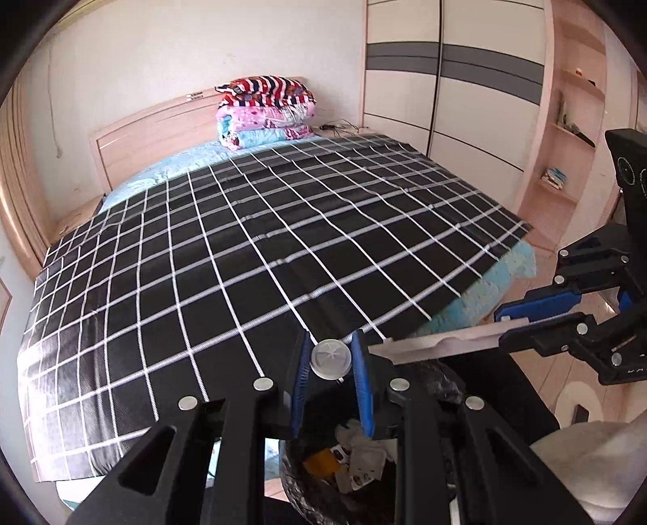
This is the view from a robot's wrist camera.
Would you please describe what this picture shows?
A bedroom seen from a gripper's camera, with a bed under a black and white grid cover, a pile of bedding by the headboard, a wardrobe with shelves beside it, and a bin with a dark liner below the gripper.
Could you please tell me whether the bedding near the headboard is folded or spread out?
The bedding near the headboard is folded and stacked in a pile.
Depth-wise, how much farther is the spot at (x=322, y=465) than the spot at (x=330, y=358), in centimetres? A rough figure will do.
18 centimeters.
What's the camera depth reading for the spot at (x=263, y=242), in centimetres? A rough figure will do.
27 centimeters.
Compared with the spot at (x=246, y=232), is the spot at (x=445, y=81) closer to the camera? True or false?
False.
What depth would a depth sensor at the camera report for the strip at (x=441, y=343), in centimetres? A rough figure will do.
12 centimeters.
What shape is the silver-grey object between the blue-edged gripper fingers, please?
It looks round.
